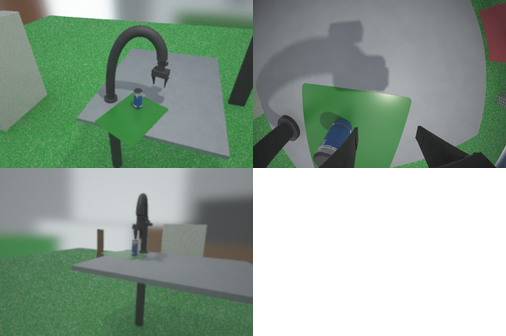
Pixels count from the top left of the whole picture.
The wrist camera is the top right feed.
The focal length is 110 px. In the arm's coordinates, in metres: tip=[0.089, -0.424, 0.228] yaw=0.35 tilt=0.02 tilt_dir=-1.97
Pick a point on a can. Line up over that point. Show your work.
Can: pixel (332, 140)
Where the gripper would land: (380, 96)
Gap right in the picture ~ -0.091 m
Gap up in the picture ~ -0.058 m
Picture right, in the arm's axes = (cos(yaw), sin(yaw)) = (cos(0.35), sin(0.35)) = (0.939, 0.343)
Picture up, in the arm's axes = (-sin(yaw), cos(yaw)) = (-0.343, 0.939)
Move = gap right * picture right + gap up * picture up = -0.091 * (0.939, 0.343) + (-0.058) * (-0.343, 0.939) = (-0.066, -0.086) m
Goal = tip + move = (0.089, -0.424) + (-0.066, -0.086) = (0.023, -0.510) m
Distance to move = sqrt((-0.066)**2 + (-0.086)**2) = 0.108 m
Lined up before the move (within 0.02 m)? 0.108 >= 0.02, so no
